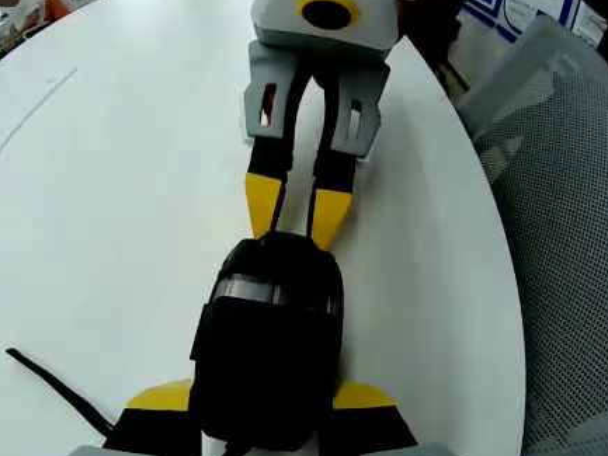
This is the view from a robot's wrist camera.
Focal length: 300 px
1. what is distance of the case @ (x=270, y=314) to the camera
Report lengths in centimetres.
~7.7 centimetres
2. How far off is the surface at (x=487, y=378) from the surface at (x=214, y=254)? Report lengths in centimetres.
~20.6 centimetres
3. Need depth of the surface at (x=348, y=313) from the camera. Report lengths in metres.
~0.174 metres
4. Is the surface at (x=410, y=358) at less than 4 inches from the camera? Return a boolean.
false
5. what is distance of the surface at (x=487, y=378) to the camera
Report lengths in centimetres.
~15.6 centimetres
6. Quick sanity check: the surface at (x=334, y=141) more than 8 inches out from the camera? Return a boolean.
false
